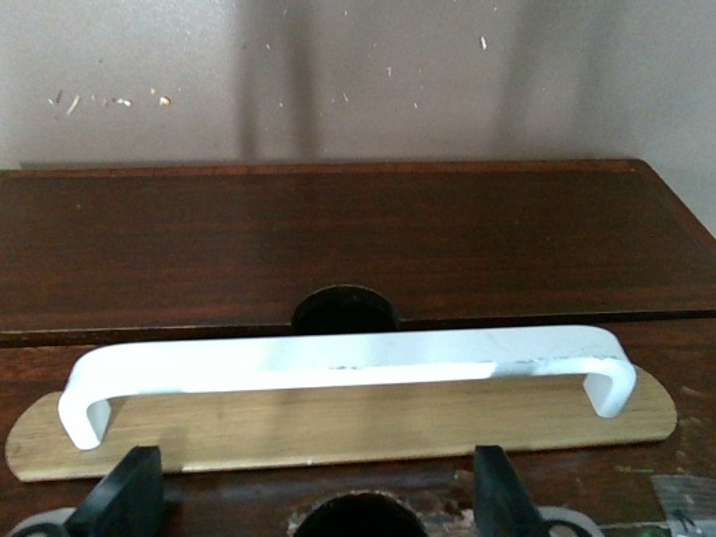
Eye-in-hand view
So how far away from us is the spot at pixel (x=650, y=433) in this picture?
163 mm.

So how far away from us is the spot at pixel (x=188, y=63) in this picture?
236 mm.

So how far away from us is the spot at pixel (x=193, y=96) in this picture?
246 mm.

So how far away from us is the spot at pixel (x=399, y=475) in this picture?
155 mm.

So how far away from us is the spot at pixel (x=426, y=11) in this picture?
230 mm.

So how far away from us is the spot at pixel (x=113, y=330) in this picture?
185 mm.

